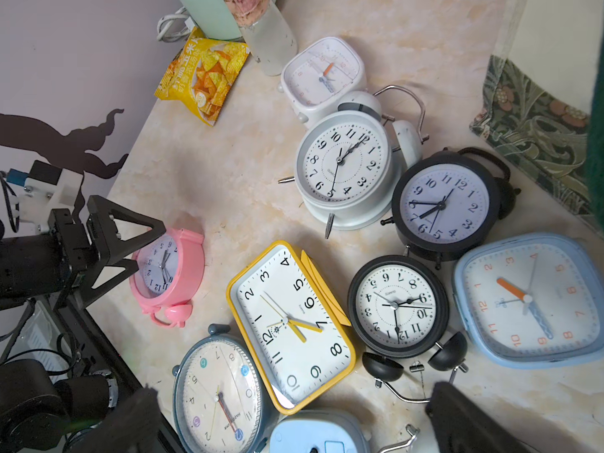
In a copy of this image mirrored left-to-right, is the yellow rectangular clock seen at x=289, y=315 to the left or right of the pink twin-bell alarm clock seen at x=166, y=281?
left
Which side edge of the image is the yellow rectangular clock seen at x=289, y=315 not nearer to than the pink twin-bell alarm clock seen at x=166, y=281, left or right?
left
